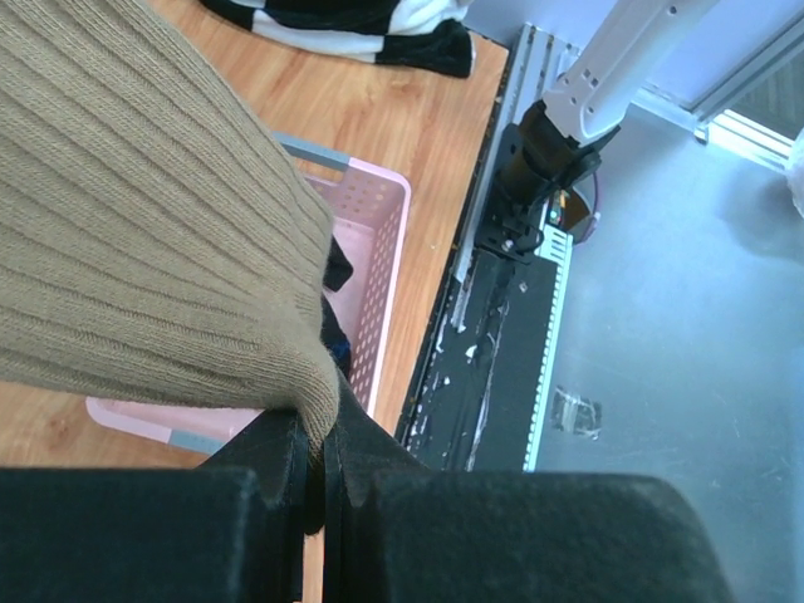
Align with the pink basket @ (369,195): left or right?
right
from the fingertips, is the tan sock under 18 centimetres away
yes
